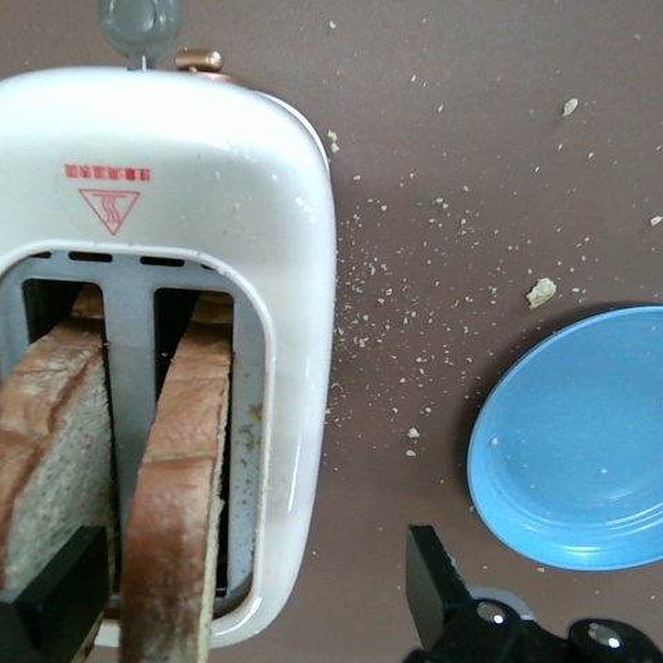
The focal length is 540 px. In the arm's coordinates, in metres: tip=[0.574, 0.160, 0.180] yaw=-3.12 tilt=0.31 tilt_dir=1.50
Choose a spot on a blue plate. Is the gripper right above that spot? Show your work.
Blue plate: at (598, 455)
Going straight down, the gripper lands at: (264, 486)
Gap right in the image ≈ 0.215 m
Gap up in the image ≈ -0.100 m (as if seen from straight overhead; perspective puts the point's pixel above the landing spot)
Image right, in the arm's axes = (cos(yaw), sin(yaw)) = (cos(-3.12), sin(-3.12)) = (-1.000, -0.022)
Image up, in the arm's axes = (-sin(yaw), cos(yaw)) = (0.022, -1.000)
Move = gap right × image right + gap up × image up = 0.215 × (-1.000, -0.022) + (-0.100) × (0.022, -1.000) = (-0.217, 0.095) m
New position = tip + move = (0.574, 0.160) + (-0.217, 0.095) = (0.357, 0.255) m
Distance to move = √((-0.217)² + 0.095²) = 0.237 m
Lined up (within 0.02 m)? 0.237 ≥ 0.02, so no
